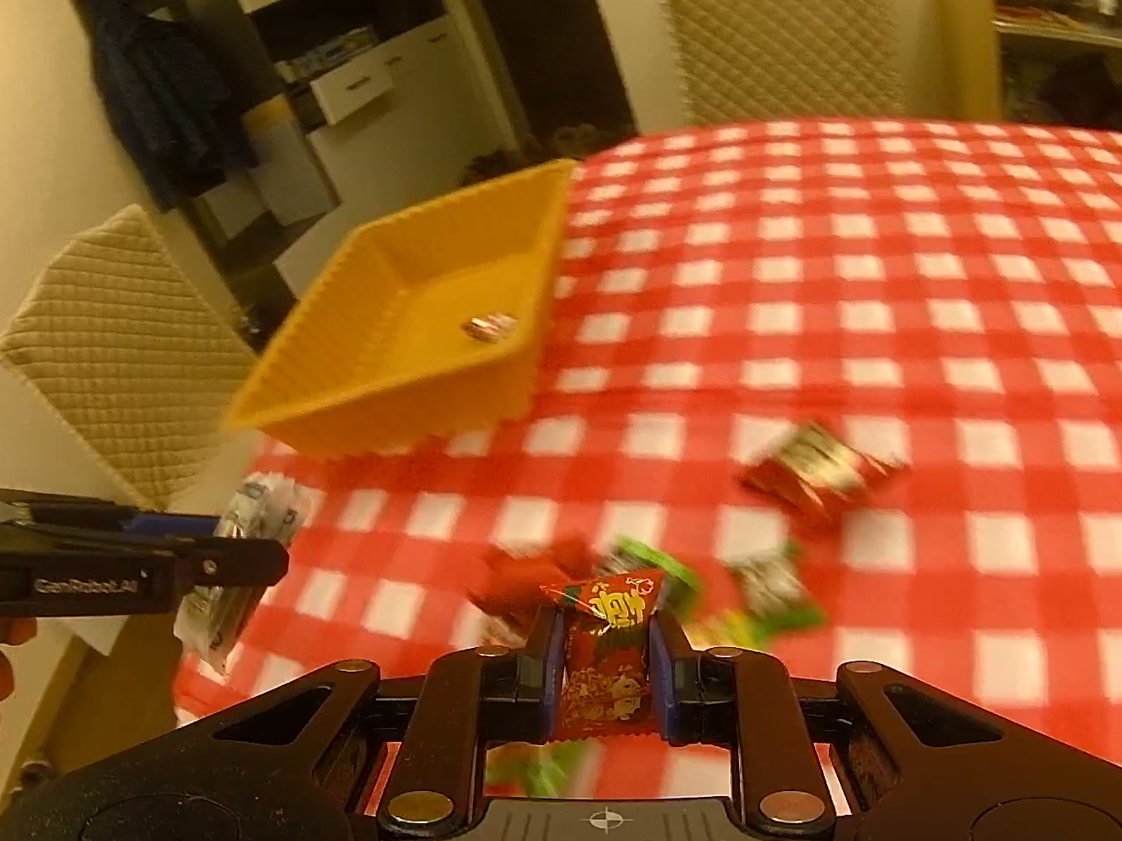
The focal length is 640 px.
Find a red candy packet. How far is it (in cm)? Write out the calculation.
Pixel: (816, 473)
Edge pixels: (801, 513), (838, 440)
Span in pixels = sqrt((838 - 801)**2 + (513 - 440)**2) = 82 px
Real span ~ 3.4 cm
Distance = focal length * real span / span in pixels = 640 * 3.4 / 82 = 26.5 cm
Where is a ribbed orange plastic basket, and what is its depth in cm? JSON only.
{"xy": [369, 316], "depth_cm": 50.0}
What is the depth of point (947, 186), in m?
0.43
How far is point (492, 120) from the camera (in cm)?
288.6
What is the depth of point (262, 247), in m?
2.02
